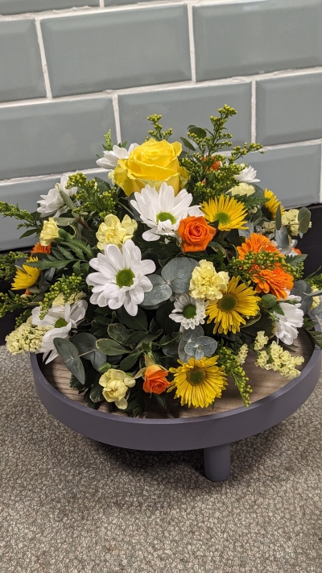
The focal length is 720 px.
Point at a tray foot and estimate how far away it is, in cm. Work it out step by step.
Pixel: (217, 462)
Edge pixels: (216, 480), (218, 446)
Size in pixels = √((218 - 216)² + (480 - 446)²) = 34 px
True size ≈ 3.8 cm
Distance from the camera = focal length × true size / size in pixels = 720 × 3.8 / 34 = 80.5 cm
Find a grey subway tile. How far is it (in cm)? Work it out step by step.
Pixel: (117, 49)
Edge pixels: (47, 57), (187, 41)
Size in pixels = √((187 - 47)² + (57 - 41)²) = 141 px
True size ≈ 19.0 cm
Distance from the camera = focal length × true size / size in pixels = 720 × 19.0 / 141 = 97.0 cm
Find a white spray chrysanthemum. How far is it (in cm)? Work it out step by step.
Pixel: (120, 277)
Edge pixels: (111, 308), (131, 240)
Size in pixels = √((131 - 111)² + (308 - 240)²) = 71 px
True size ≈ 6.7 cm
Distance from the camera = focal length × true size / size in pixels = 720 × 6.7 / 71 = 67.9 cm
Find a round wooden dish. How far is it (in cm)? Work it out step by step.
Pixel: (180, 417)
Edge pixels: (50, 413), (308, 396)
Size in pixels = √((308 - 50)² + (413 - 396)²) = 259 px
True size ≈ 26.2 cm
Distance from the camera = focal length × true size / size in pixels = 720 × 26.2 / 259 = 72.8 cm
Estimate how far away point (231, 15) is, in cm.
98.9
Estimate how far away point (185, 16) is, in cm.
97.5
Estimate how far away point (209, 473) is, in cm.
79.6
